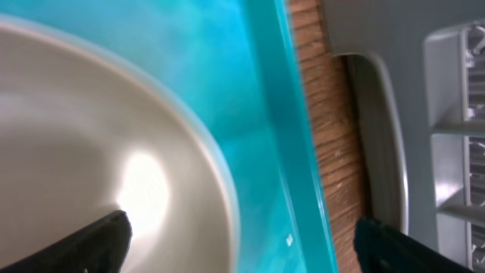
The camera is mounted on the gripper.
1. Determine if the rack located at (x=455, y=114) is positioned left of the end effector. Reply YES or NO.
NO.
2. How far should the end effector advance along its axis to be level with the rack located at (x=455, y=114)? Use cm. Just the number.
4.8
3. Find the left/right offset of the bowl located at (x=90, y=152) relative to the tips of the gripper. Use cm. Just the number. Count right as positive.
-6.2
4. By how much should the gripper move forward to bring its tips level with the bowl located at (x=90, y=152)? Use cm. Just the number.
1.7
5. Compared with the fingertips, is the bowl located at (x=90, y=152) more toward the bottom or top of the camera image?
Top.
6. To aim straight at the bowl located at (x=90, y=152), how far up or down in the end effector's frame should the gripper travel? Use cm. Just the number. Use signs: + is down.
-2.2
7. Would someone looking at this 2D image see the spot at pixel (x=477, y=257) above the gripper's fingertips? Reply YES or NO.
NO.
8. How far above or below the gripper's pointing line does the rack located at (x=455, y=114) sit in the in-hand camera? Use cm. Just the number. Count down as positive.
-2.7
